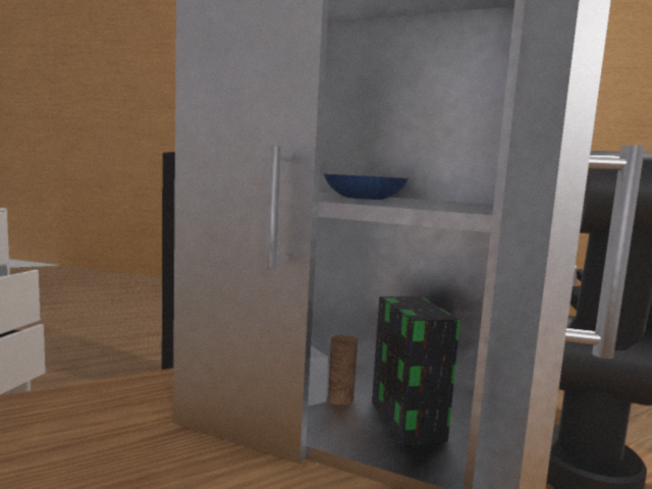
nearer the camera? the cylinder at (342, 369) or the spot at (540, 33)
Looks like the spot at (540, 33).
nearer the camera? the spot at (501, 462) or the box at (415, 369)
Looks like the spot at (501, 462).
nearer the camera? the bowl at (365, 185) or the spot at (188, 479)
Looks like the spot at (188, 479).
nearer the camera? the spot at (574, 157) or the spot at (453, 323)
Looks like the spot at (574, 157).
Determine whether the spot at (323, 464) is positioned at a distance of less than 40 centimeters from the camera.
Nope
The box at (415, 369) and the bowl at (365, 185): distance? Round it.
It comes to 23 centimeters.
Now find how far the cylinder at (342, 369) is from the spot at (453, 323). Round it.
Approximately 17 centimeters.
